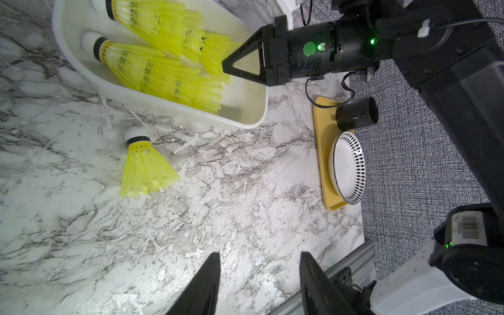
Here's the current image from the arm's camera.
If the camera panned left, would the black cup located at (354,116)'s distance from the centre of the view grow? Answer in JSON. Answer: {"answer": "yes"}
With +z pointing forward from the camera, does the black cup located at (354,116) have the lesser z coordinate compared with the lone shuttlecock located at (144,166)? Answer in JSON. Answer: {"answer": "no"}
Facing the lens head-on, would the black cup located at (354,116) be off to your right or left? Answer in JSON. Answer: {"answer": "left"}
